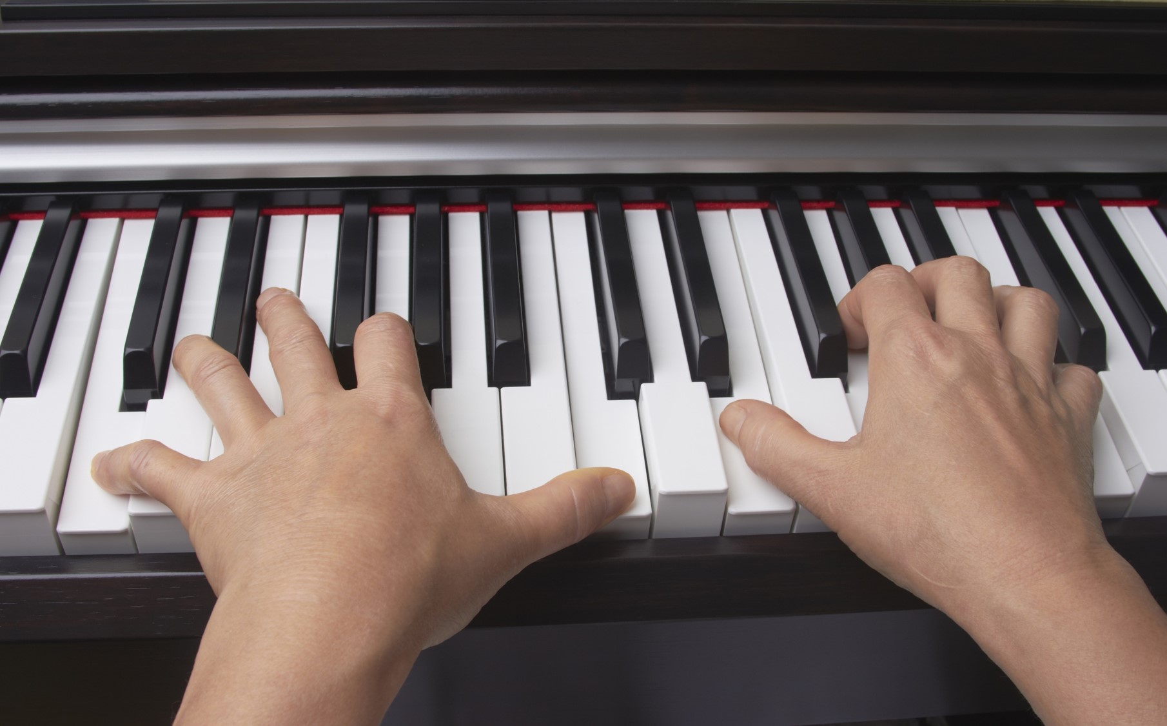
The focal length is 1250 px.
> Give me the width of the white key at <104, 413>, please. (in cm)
about 2.4 cm
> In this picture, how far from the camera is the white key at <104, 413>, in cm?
about 49.8 cm
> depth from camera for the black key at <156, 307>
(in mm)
about 525 mm
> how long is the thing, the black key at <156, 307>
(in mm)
about 90 mm
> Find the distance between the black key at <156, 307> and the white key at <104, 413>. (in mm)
about 53 mm
